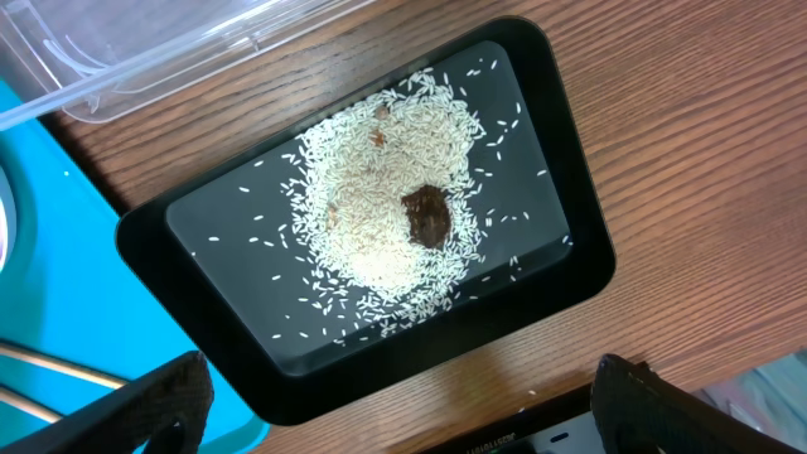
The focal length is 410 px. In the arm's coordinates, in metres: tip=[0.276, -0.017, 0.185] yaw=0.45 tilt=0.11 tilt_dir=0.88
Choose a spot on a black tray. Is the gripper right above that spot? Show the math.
Black tray: at (144, 240)
Spot straight below the gripper: (373, 170)
Error right in the picture ≈ -0.145 m
Error up in the picture ≈ -0.038 m
Picture right, in the arm's axes = (cos(yaw), sin(yaw)) = (cos(0.45), sin(0.45)) = (0.900, 0.435)
Picture up, in the arm's axes = (-sin(yaw), cos(yaw)) = (-0.435, 0.900)
Move = error right × picture right + error up × picture up = -0.145 × (0.900, 0.435) + (-0.038) × (-0.435, 0.900) = (-0.114, -0.097) m
Target = tip + move = (0.276, -0.017) + (-0.114, -0.097) = (0.162, -0.114) m
Distance to move = √((-0.114)² + (-0.097)²) = 0.150 m
Lined up (within 0.02 m)? 0.150 ≥ 0.02, so no
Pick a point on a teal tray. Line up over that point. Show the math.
Teal tray: at (52, 252)
Spot straight below the gripper: (373, 170)
Error right in the picture ≈ -0.218 m
Error up in the picture ≈ -0.054 m
Picture right, in the arm's axes = (cos(yaw), sin(yaw)) = (cos(0.45), sin(0.45)) = (0.900, 0.435)
Picture up, in the arm's axes = (-sin(yaw), cos(yaw)) = (-0.435, 0.900)
Move = error right × picture right + error up × picture up = -0.218 × (0.900, 0.435) + (-0.054) × (-0.435, 0.900) = (-0.173, -0.143) m
Target = tip + move = (0.276, -0.017) + (-0.173, -0.143) = (0.103, -0.160) m
Distance to move = √((-0.173)² + (-0.143)²) = 0.224 m
Lined up already (within 0.02 m)? 0.224 ≥ 0.02, so no
